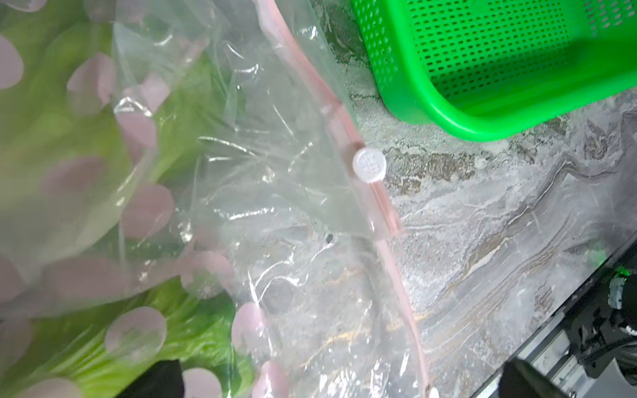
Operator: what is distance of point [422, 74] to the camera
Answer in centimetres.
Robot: ~21.5 cm.
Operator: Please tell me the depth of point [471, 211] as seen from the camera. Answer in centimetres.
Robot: ~33.3 cm.
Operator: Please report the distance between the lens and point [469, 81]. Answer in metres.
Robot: ~0.344 m.
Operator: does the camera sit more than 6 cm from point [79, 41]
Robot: Yes.
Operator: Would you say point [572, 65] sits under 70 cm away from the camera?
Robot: Yes.
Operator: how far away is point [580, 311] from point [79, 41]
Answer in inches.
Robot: ~18.9 in.
